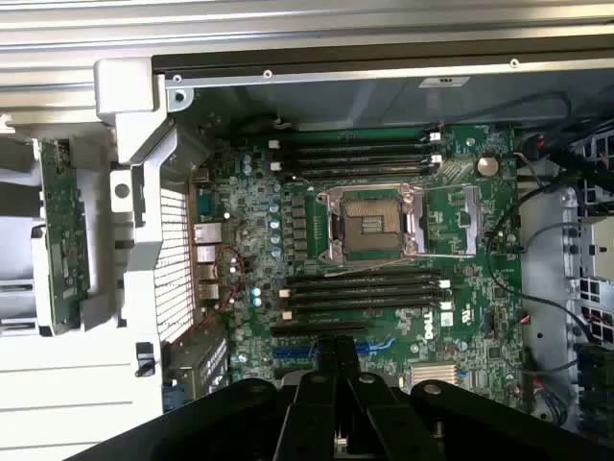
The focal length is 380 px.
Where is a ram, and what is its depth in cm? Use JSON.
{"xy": [360, 167], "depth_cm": 35.6}
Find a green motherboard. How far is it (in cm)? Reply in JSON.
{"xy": [460, 287], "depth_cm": 35.9}
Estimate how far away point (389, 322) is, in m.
0.360
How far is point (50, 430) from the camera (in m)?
0.380
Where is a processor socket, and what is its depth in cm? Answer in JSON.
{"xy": [375, 224], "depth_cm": 35.6}
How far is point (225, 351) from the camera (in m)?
0.347
